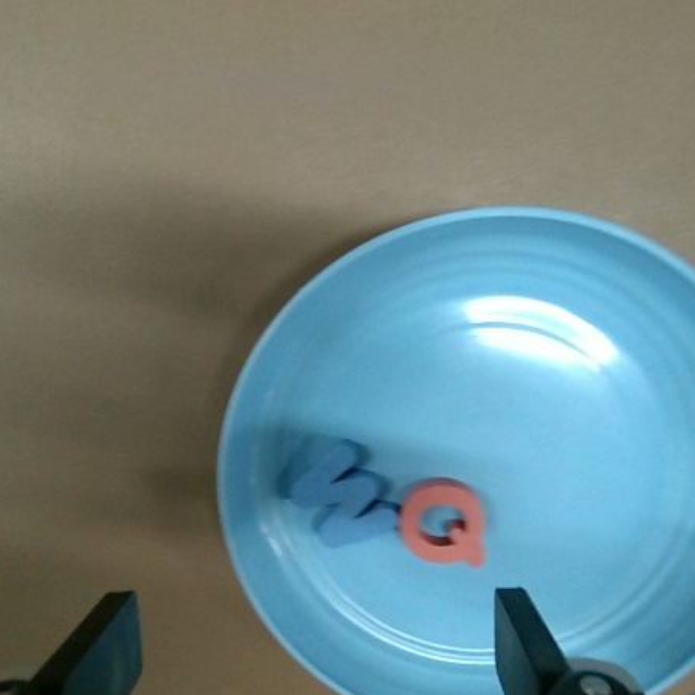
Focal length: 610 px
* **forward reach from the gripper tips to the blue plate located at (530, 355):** 66 millimeters
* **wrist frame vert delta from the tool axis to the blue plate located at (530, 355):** 61 millimeters up
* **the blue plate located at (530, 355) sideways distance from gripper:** 75 millimeters right
